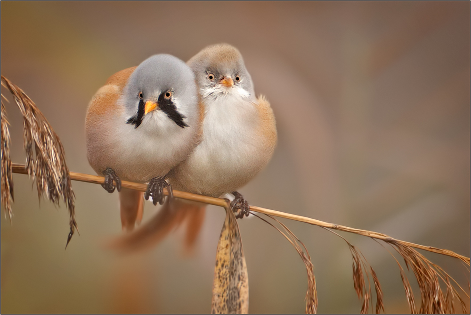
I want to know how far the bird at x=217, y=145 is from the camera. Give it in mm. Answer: 239 mm.
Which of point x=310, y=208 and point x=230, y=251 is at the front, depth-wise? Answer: Point x=230, y=251.
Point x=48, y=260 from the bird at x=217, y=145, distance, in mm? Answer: 92 mm.
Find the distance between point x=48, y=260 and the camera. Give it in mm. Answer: 256 mm.
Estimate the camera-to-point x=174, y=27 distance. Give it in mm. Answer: 269 mm.
